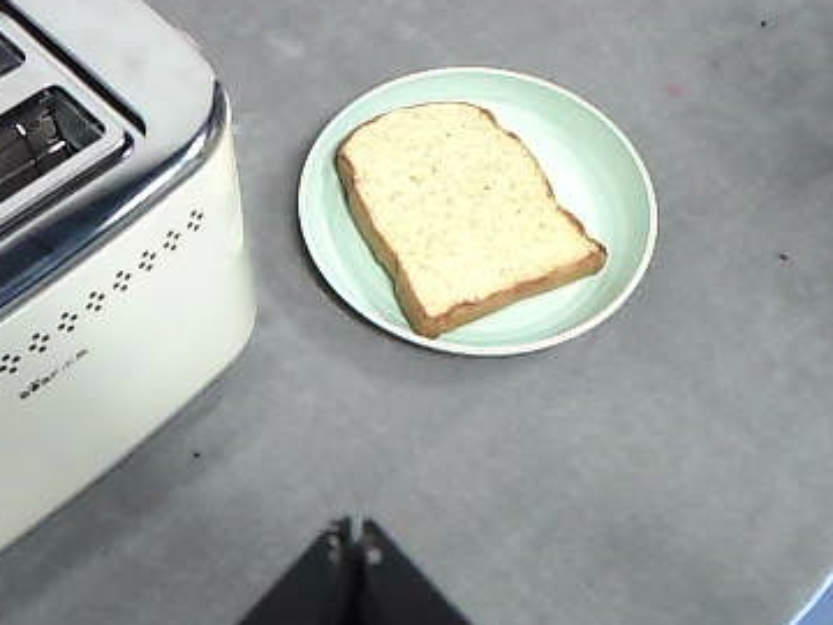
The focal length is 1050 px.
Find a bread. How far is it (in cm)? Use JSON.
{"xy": [456, 209], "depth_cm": 59.6}
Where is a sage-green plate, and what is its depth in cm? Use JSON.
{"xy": [595, 170], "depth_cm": 63.7}
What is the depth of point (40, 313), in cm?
39.6
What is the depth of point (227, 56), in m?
0.689
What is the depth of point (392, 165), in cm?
61.2
